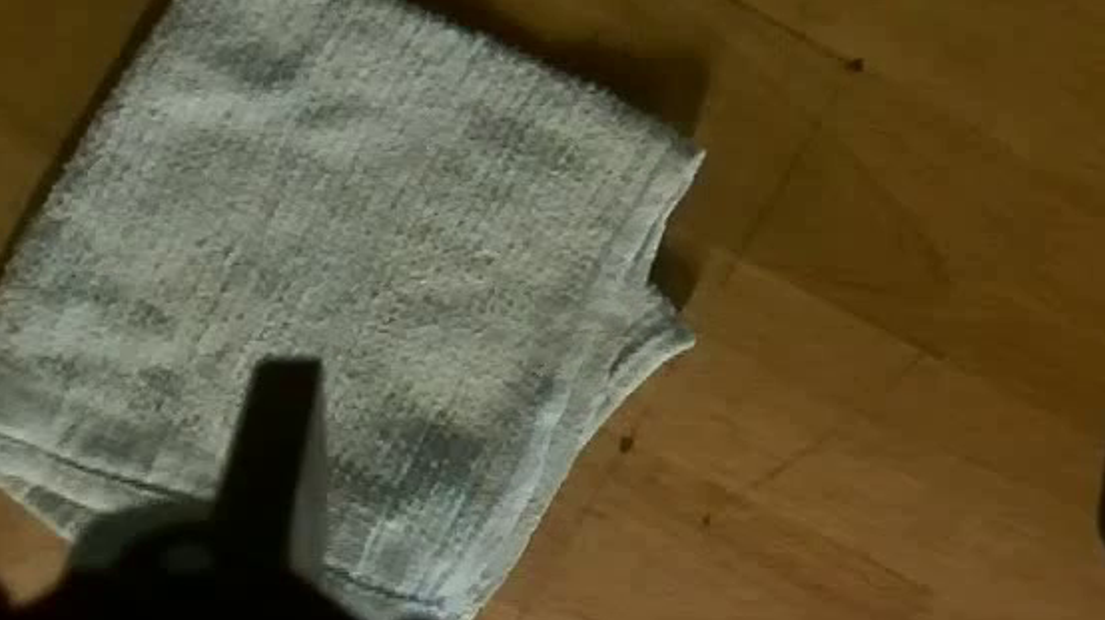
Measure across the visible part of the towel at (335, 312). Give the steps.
Actual size ≈ 19.8 cm
Edge pixels: (60, 175), (586, 438)
Size in pixels = sqrt((586 - 60)^2 + (438 - 175)^2) = 588 px
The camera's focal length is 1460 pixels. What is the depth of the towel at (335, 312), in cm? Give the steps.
Depth = focal length * actual size / size in pixels = 1460 * 19.8 / 588 = 49.2 cm
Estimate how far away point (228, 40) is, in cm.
46.9
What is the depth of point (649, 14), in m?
0.48
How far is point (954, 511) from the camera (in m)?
0.53
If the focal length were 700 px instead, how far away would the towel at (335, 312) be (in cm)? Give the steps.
Depth = focal length * actual size / size in pixels = 700 * 19.8 / 588 = 23.6 cm
